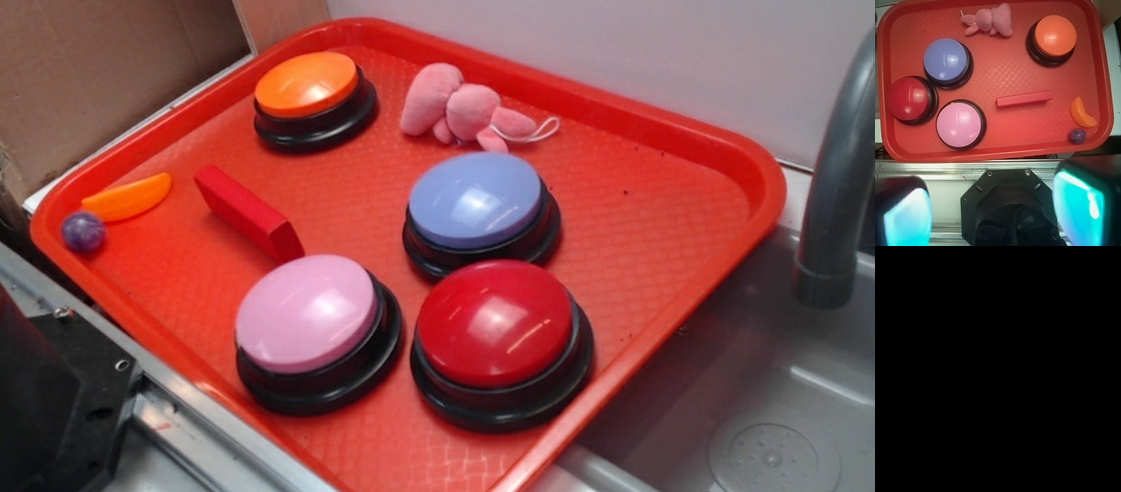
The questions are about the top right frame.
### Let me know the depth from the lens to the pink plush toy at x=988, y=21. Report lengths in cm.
28 cm

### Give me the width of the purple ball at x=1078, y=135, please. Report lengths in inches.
1 in

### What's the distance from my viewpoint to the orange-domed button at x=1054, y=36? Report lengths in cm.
26 cm

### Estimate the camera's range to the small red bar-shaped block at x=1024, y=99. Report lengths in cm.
27 cm

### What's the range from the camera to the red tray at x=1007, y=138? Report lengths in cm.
30 cm

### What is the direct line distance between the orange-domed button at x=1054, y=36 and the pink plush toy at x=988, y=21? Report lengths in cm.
11 cm

